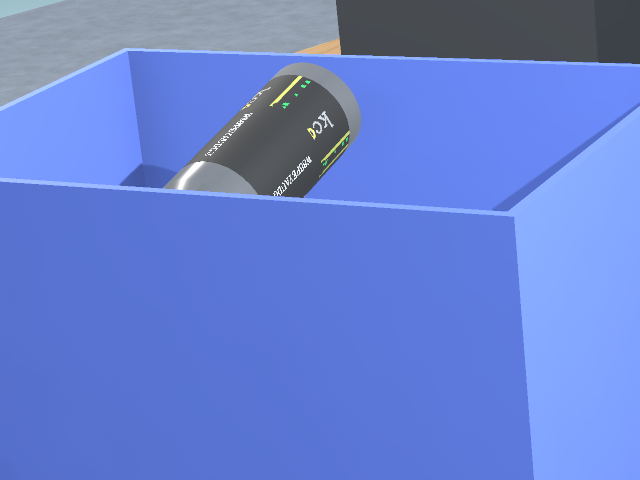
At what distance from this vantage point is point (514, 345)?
1.003 m

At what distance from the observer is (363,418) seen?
1058 millimetres

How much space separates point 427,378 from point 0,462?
278 mm

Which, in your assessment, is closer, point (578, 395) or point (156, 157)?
point (578, 395)

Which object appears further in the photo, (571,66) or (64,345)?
(571,66)

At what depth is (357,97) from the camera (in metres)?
1.298

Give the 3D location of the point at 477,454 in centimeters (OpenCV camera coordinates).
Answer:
(7.5, 10.2, 103.3)

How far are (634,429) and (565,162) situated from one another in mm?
181

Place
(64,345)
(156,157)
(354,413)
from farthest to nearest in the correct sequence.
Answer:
(156,157), (64,345), (354,413)

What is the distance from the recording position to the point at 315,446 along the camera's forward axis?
107.7 cm

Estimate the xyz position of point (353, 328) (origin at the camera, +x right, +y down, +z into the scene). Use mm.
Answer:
(16, 43, 1043)

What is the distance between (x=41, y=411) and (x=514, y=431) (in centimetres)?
27.7

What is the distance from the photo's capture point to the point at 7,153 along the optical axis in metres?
1.263

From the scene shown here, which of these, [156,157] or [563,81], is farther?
[156,157]

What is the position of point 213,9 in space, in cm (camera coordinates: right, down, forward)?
(-31.2, -67.6, 635.0)

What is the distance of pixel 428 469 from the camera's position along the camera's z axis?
1049 millimetres

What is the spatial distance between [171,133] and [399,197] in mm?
162

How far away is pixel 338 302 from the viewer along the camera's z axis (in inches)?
41.02

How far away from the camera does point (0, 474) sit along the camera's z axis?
3.893ft

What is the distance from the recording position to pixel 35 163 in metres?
1.288

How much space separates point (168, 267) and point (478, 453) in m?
0.183

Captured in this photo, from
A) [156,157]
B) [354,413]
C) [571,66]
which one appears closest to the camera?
[354,413]

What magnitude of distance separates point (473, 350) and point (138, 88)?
1.410 ft
